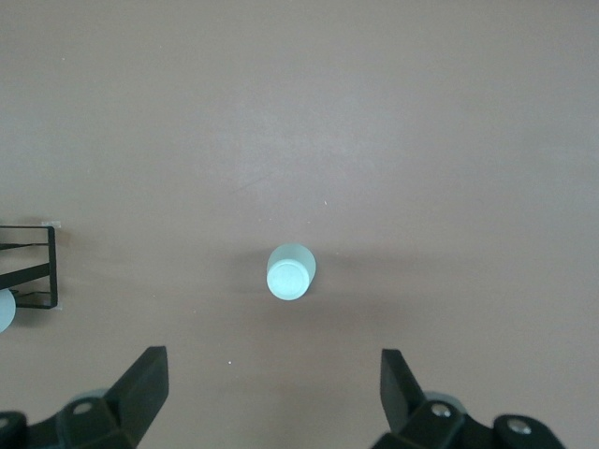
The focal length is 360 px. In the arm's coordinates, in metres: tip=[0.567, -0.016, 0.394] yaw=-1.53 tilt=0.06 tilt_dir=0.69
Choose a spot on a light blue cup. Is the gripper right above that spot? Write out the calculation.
Light blue cup: pixel (292, 262)
Spot straight below the gripper: (301, 248)
Offset right in the image ≈ -0.010 m
Offset up in the image ≈ -0.011 m
Image right, in the arm's axes = (cos(yaw), sin(yaw)) = (cos(-1.53), sin(-1.53)) = (0.041, -0.999)
Image up, in the arm's axes = (-sin(yaw), cos(yaw)) = (0.999, 0.041)
Move = offset right · image right + offset up · image up = -0.010 · (0.041, -0.999) + (-0.011) · (0.999, 0.041) = (-0.011, 0.010) m
Goal = tip + move = (0.567, -0.016) + (-0.011, 0.010) = (0.556, -0.006) m
Length of the move = √((-0.011)² + 0.010²) = 0.015 m
Lined up (within 0.02 m)? 0.015 < 0.02, so yes
